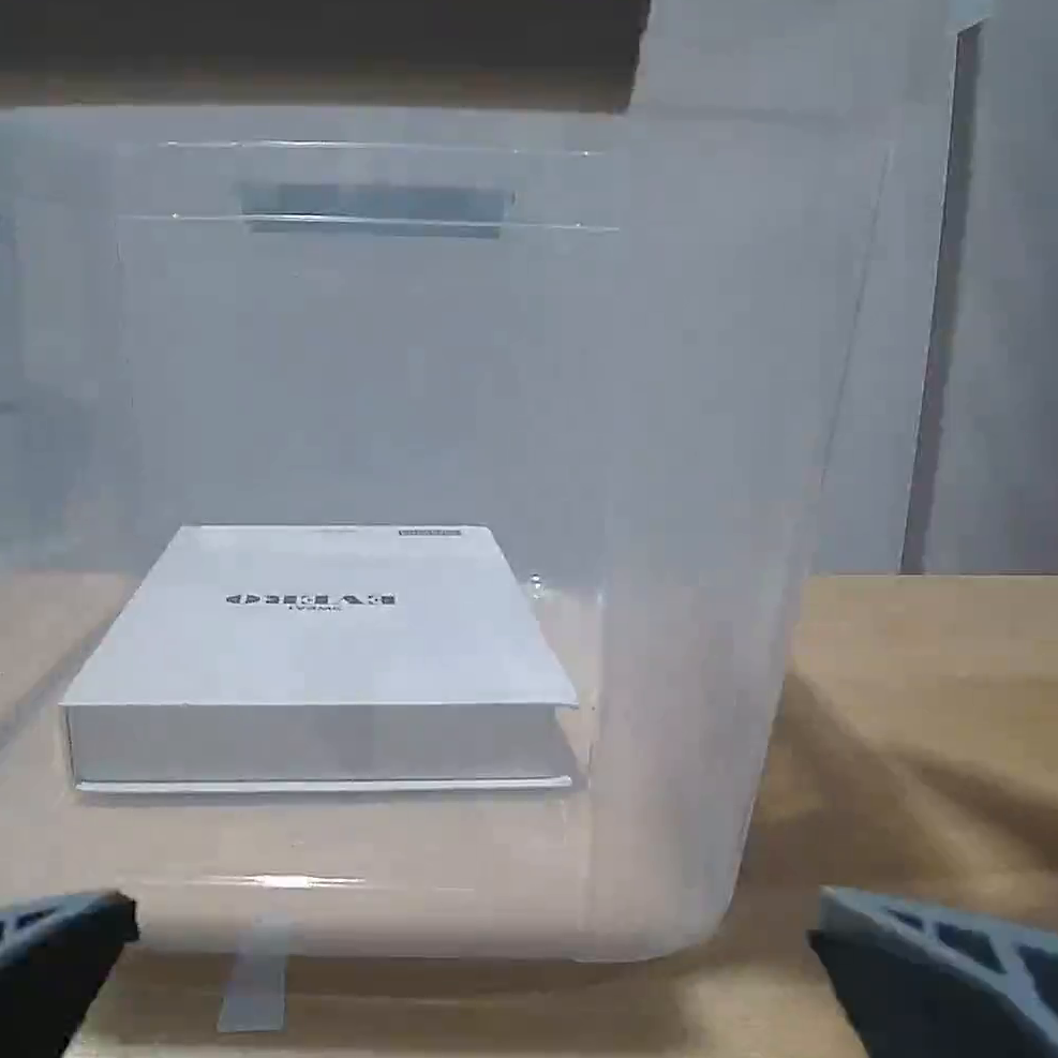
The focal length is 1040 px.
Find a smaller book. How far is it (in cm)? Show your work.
Pixel: (353, 660)
Edge pixels: (86, 661), (556, 659)
Apparent span = sqrt((556 - 86)^2 + (661 - 659)^2) = 470 px
Real span: about 10.2 cm
Depth = focal length * real span / apparent span = 1040 * 10.2 / 470 = 22.6 cm
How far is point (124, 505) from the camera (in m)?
0.21
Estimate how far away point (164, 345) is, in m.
0.20
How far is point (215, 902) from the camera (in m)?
0.24
